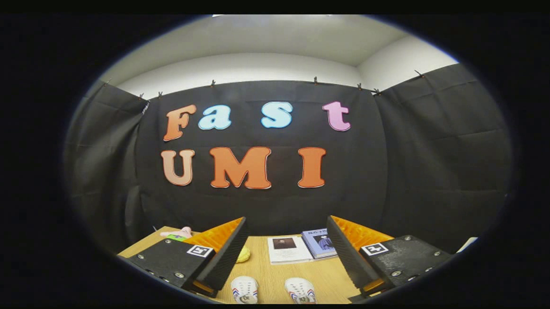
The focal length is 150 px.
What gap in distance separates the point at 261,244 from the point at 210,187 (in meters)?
0.48

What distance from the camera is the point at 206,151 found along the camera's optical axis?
2.892 feet

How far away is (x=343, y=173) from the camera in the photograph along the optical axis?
0.91 metres

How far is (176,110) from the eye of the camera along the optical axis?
900mm

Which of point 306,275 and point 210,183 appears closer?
point 306,275

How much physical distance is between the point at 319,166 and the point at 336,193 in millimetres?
233

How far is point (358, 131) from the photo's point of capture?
37.45 inches

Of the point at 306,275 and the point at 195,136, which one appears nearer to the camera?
the point at 306,275

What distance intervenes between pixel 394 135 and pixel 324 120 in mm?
571

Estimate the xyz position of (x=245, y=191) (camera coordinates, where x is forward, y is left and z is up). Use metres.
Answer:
(0.865, 0.172, -0.246)

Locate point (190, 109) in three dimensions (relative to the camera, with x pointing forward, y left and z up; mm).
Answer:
(908, 580, 363)

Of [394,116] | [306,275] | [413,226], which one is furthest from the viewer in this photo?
[394,116]

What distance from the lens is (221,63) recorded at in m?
1.38

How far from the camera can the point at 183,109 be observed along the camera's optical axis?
904 mm

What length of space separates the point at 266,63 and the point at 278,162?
1.33 meters

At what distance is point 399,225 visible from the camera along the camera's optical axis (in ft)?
2.33

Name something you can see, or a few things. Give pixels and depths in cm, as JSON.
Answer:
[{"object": "pink soft toy", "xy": [181, 232], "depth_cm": 65.8}, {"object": "desk", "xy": [328, 276], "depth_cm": 39.5}]

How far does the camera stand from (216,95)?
925mm
